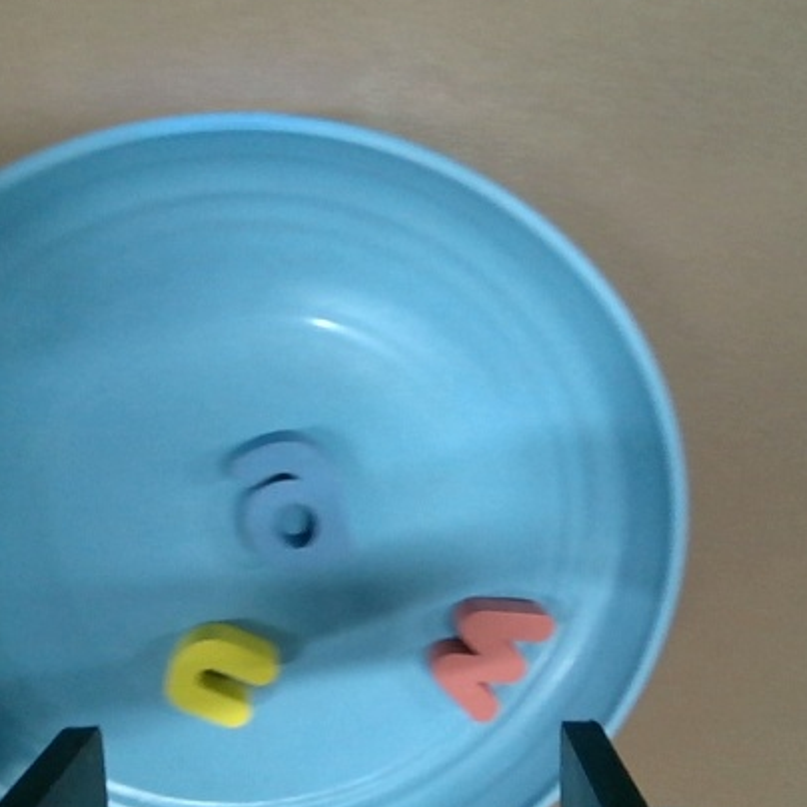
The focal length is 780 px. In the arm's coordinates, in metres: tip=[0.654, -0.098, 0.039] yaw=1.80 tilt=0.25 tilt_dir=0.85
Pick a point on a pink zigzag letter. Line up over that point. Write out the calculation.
Pink zigzag letter: pixel (486, 658)
Spot straight below the gripper: (320, 638)
Offset right in the picture: about 0.043 m
Offset up in the picture: about -0.007 m
Picture right, in the arm's axes = (cos(yaw), sin(yaw)) = (cos(1.80), sin(1.80)) = (-0.227, 0.974)
Picture up, in the arm's axes = (-sin(yaw), cos(yaw)) = (-0.974, -0.227)
Move = offset right * picture right + offset up * picture up = 0.043 * (-0.227, 0.974) + (-0.007) * (-0.974, -0.227) = (-0.003, 0.043) m
Target = tip + move = (0.654, -0.098) + (-0.003, 0.043) = (0.651, -0.055) m
Length of the move = sqrt((-0.003)^2 + 0.043^2) = 0.043 m
Lined up before the move (within 0.02 m)? 0.043 >= 0.02, so no
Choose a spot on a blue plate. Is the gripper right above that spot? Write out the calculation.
Blue plate: pixel (2, 518)
Spot straight below the gripper: (320, 638)
Offset right in the picture: about -0.071 m
Offset up in the picture: about 0.040 m
Picture right, in the arm's axes = (cos(yaw), sin(yaw)) = (cos(1.80), sin(1.80)) = (-0.227, 0.974)
Picture up, in the arm's axes = (-sin(yaw), cos(yaw)) = (-0.974, -0.227)
Move = offset right * picture right + offset up * picture up = -0.071 * (-0.227, 0.974) + 0.040 * (-0.974, -0.227) = (-0.023, -0.078) m
Target = tip + move = (0.654, -0.098) + (-0.023, -0.078) = (0.631, -0.176) m
Length of the move = sqrt((-0.023)^2 + (-0.078)^2) = 0.081 m
Lined up (within 0.02 m)? 0.081 >= 0.02, so no
